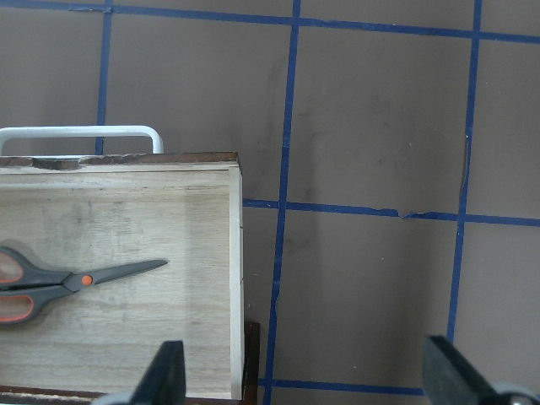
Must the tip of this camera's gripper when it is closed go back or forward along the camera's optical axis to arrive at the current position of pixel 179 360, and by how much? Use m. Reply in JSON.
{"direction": "back", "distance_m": 0.024}

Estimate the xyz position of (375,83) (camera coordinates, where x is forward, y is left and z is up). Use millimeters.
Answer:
(505, -131, 152)

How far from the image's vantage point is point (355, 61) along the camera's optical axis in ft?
1.655

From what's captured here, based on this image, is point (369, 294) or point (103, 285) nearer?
point (103, 285)

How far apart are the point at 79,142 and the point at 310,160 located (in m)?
0.301

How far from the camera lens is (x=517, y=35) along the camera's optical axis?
50.5cm

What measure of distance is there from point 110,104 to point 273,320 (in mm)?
354

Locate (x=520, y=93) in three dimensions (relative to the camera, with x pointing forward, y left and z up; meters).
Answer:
(0.507, -0.320, 0.140)

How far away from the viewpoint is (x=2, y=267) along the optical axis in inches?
15.12

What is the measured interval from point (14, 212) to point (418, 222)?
467 mm

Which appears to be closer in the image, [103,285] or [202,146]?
[103,285]

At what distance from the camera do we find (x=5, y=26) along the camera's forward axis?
500mm

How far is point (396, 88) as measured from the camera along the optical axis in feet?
1.660

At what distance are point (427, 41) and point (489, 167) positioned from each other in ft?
0.600

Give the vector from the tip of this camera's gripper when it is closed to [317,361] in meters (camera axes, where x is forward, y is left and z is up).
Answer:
(0.357, -0.046, -0.154)

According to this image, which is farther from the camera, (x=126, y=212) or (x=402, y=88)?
(x=402, y=88)

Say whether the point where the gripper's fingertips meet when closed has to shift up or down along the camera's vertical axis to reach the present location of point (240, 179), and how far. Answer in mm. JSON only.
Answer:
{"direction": "up", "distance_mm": 79}

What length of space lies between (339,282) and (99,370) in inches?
11.61

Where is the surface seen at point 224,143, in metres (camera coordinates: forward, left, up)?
(0.508, 0.065, 0.073)

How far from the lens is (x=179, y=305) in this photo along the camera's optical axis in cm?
38.5

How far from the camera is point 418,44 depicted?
19.85 inches

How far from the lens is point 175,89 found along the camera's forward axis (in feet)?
1.656

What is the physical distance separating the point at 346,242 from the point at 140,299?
263 millimetres

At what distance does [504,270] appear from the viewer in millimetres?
514

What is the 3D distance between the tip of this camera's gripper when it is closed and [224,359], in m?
0.248
